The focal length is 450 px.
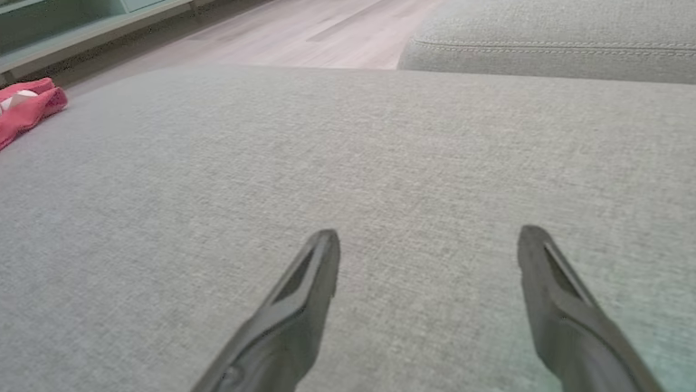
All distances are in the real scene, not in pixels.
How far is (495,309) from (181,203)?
144 mm

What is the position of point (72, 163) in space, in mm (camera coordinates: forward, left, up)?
(278, 154, 18)

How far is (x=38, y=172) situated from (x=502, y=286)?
0.271 meters

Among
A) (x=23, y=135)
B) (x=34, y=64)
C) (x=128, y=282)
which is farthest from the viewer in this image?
(x=34, y=64)

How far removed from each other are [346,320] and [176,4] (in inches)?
95.74

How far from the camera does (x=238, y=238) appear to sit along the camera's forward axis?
17.0 centimetres

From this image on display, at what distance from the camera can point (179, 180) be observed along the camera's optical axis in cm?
22.3

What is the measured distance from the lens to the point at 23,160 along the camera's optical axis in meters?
0.307

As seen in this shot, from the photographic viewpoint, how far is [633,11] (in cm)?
37.5

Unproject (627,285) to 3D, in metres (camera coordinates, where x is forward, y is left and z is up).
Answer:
(0.106, -0.073, -0.023)

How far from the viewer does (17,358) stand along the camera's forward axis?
0.494ft

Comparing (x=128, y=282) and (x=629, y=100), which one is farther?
(x=629, y=100)

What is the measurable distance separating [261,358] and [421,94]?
21.2 centimetres

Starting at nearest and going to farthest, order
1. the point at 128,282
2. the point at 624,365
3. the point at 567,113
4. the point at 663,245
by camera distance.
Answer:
the point at 624,365 → the point at 663,245 → the point at 128,282 → the point at 567,113

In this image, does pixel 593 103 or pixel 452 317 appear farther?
pixel 593 103

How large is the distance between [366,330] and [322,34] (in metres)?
1.863

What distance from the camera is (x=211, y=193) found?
0.670 ft

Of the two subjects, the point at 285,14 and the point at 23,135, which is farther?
the point at 285,14

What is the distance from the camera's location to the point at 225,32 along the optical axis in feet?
7.270

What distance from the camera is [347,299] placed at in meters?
0.130

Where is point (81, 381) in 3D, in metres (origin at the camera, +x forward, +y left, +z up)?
(0.134, 0.073, -0.052)

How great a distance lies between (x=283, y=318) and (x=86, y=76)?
2311 millimetres

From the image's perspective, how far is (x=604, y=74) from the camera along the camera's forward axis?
0.373 metres
